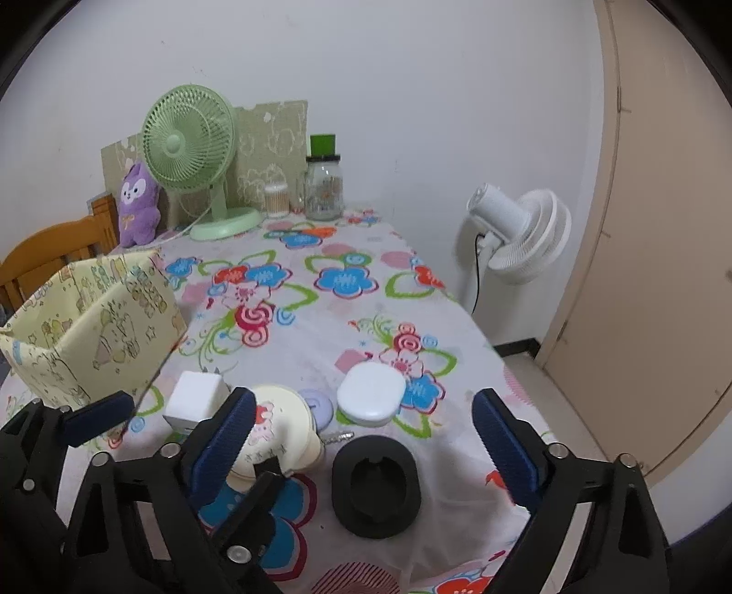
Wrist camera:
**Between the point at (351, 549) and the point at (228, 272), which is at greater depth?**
The point at (228, 272)

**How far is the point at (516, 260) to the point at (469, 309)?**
40.6 cm

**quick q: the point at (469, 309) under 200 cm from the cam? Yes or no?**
Yes

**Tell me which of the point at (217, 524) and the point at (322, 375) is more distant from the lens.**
The point at (322, 375)

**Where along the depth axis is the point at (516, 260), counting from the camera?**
60.0 cm

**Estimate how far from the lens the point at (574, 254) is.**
91.2 cm

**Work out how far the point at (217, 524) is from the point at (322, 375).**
14.6 cm

